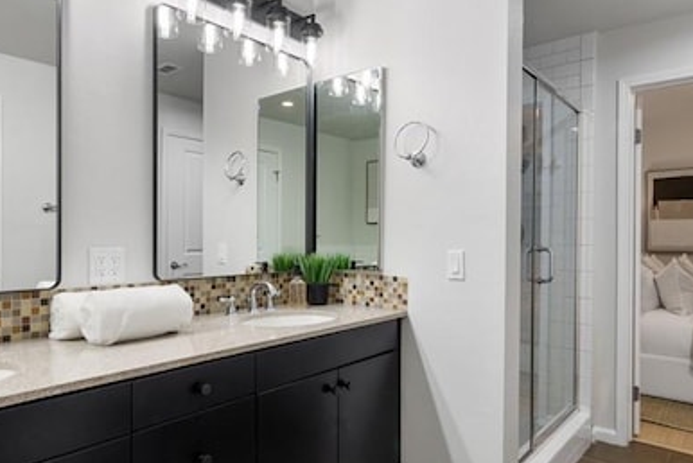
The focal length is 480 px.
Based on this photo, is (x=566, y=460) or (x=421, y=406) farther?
(x=566, y=460)

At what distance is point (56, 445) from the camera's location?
1.06 m

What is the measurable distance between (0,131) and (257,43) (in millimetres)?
1179

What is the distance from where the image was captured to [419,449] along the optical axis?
2.09 metres

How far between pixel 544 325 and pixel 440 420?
1004mm

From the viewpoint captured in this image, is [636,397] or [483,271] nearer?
[483,271]

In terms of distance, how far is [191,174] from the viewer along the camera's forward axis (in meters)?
1.99

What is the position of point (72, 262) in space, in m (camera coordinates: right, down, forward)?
(-0.92, 0.11, 1.60)

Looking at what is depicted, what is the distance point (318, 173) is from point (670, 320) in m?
3.05

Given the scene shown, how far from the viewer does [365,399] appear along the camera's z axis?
1.95m

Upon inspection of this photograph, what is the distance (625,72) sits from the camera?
2916 millimetres

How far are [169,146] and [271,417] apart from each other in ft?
3.62

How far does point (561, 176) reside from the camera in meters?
2.89

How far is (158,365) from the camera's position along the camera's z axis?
4.06 feet

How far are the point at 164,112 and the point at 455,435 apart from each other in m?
1.76

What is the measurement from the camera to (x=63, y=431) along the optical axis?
3.50 ft

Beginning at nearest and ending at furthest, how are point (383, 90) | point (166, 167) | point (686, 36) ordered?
point (166, 167)
point (383, 90)
point (686, 36)

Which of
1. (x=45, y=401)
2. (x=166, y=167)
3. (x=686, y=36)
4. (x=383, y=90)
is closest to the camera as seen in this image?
(x=45, y=401)

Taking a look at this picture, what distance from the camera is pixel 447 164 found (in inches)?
80.1

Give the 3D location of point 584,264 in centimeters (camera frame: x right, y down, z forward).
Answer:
(146, 21, 299)

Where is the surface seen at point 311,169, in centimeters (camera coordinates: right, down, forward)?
(-19, -32, 252)

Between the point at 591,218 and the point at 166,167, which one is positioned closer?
the point at 166,167

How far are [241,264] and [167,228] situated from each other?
436 millimetres
